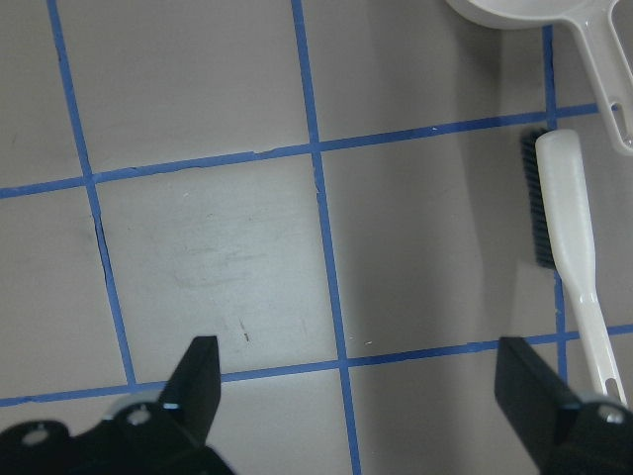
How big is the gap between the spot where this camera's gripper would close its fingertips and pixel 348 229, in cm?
32.9

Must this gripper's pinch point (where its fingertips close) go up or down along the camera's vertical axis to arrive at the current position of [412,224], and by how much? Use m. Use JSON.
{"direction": "up", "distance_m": 0.051}

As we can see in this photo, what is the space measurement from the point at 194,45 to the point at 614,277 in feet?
1.628

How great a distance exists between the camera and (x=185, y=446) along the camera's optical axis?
8.5 cm

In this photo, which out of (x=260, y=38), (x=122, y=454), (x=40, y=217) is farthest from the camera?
(x=40, y=217)

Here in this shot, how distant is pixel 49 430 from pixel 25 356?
51.2 centimetres

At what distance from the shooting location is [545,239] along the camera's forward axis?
1.588 ft

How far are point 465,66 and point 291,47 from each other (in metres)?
0.173

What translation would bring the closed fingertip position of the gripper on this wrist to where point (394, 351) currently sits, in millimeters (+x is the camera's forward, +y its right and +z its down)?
(349, 65, 88)

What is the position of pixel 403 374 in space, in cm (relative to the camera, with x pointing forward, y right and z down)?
(51.2, 8.7, 15.3)

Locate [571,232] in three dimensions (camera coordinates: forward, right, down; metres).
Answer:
(0.423, 0.226, -0.004)

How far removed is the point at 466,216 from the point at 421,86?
0.457 ft

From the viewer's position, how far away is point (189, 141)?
1.547 ft

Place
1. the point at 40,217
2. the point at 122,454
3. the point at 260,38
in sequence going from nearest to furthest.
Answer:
the point at 122,454 < the point at 260,38 < the point at 40,217

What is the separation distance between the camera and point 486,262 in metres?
0.489

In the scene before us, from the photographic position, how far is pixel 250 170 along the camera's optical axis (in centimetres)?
47.6

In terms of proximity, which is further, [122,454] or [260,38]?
[260,38]

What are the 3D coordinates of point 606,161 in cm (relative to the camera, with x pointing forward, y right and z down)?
(47.0, 28.7, -7.6)

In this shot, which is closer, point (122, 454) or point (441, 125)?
point (122, 454)

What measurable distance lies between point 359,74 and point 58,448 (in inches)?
16.86

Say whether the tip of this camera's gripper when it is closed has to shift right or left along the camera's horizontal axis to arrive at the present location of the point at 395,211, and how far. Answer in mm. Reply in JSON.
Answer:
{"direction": "right", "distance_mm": 62}

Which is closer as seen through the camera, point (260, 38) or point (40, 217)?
point (260, 38)

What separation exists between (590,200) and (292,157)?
0.311 m

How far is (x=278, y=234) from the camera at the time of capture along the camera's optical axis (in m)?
0.487

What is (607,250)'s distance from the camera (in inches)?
19.12

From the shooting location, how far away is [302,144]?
1.544 ft

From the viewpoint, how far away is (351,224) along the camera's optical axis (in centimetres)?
48.4
